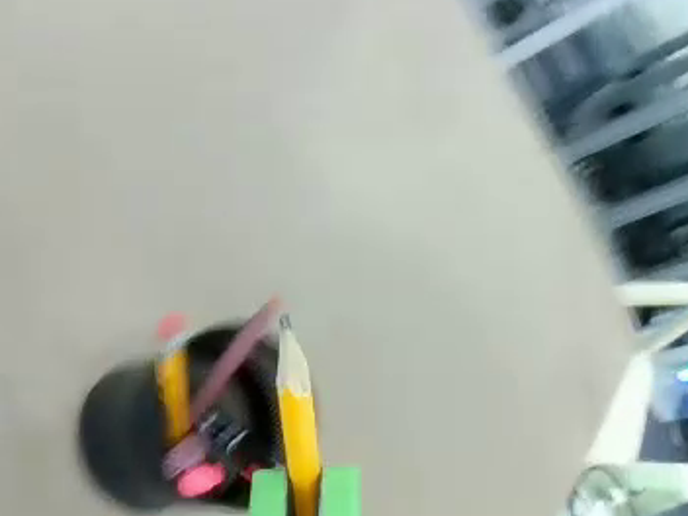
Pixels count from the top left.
<question>Find a pencil and give the pixel.</question>
<answer>(300,409)</answer>
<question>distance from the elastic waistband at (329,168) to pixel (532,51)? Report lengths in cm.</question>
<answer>no elastic waistband in this image</answer>
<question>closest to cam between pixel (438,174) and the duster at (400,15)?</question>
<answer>no duster visible</answer>
<question>Distance from camera to pixel (567,124): does it exceed 530 cm?</question>
<answer>no</answer>
